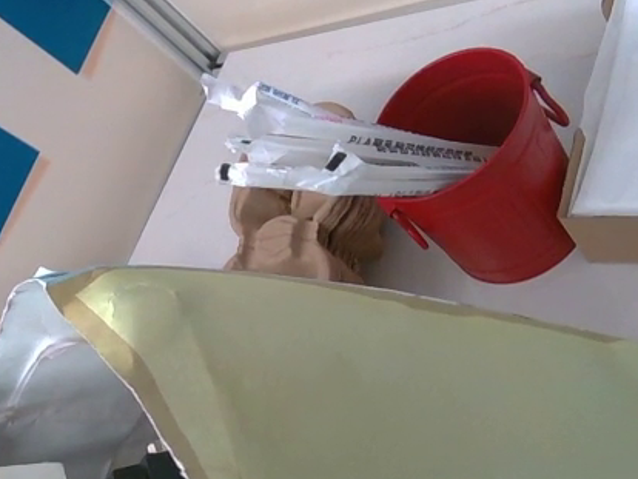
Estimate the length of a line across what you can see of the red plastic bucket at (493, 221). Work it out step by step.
Physical size ≈ 14.0 cm
Opposite edges: (468, 50), (479, 279)
Size in pixels = √((479 − 468)² + (279 − 50)²) = 229 px
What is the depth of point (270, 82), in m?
0.685
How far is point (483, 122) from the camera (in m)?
0.374
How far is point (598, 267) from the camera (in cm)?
35.9
